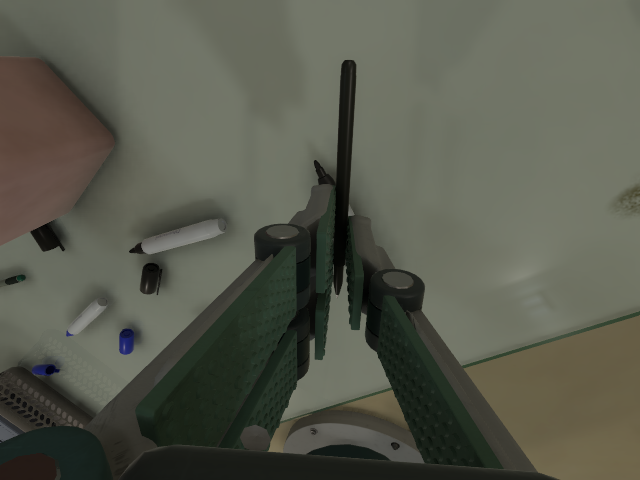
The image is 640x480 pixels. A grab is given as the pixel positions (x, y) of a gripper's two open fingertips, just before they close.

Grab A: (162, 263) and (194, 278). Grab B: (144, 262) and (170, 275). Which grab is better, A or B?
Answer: B

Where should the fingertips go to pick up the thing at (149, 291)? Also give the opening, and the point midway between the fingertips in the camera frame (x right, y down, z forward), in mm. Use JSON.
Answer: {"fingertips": [[133, 261], [179, 285]], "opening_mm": 57, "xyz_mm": [-176, 36, 363]}

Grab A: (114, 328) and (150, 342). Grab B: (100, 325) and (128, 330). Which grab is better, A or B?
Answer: A

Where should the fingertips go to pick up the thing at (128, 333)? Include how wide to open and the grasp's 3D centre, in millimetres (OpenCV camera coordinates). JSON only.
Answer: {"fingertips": [[113, 329], [152, 344]], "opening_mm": 58, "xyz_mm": [-241, 125, 434]}

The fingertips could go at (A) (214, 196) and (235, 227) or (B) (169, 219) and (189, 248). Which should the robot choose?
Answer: B

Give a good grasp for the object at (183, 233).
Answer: [[168, 217], [188, 251]]

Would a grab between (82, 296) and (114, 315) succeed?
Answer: Yes

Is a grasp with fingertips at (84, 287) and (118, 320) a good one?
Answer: Yes

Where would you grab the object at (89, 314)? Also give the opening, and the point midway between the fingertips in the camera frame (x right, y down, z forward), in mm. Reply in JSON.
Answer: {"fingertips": [[78, 305], [101, 325]], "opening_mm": 37, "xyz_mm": [-299, 98, 438]}

